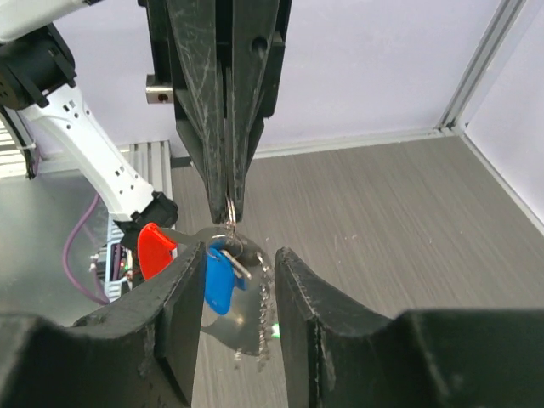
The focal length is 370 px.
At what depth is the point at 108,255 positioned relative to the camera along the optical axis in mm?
643

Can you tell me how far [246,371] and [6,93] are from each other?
18.88 inches

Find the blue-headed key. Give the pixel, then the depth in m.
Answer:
(216,276), 0.178 m

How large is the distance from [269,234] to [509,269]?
1.444 ft

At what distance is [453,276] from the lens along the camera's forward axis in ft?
2.205

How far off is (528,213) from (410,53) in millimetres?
416

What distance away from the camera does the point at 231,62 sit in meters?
0.168

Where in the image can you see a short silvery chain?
(262, 314)

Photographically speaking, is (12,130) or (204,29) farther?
(12,130)

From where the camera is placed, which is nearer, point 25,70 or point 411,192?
point 25,70

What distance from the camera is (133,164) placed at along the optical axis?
795mm

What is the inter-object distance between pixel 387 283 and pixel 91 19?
2.265 feet

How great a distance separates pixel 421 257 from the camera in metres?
0.693

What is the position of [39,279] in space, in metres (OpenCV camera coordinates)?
(-0.401, 0.130, 0.602)

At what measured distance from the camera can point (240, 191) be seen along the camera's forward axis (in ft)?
0.567

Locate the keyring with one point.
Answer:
(230, 208)

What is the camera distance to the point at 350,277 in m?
0.655

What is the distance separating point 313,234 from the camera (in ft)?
2.328

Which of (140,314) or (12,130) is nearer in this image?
(140,314)

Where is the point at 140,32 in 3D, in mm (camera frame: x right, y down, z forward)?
(-240, -313, 656)
